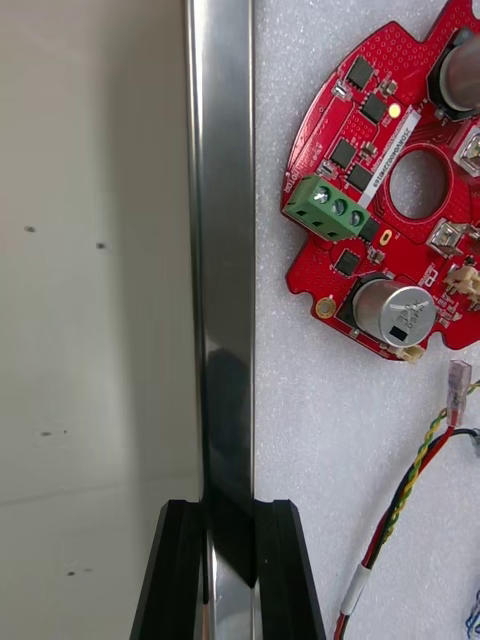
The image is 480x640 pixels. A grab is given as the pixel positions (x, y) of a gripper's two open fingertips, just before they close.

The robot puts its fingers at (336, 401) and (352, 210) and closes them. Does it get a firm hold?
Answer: No

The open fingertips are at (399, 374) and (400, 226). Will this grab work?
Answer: Yes

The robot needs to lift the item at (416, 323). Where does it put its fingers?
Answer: [[356, 362], [409, 248]]

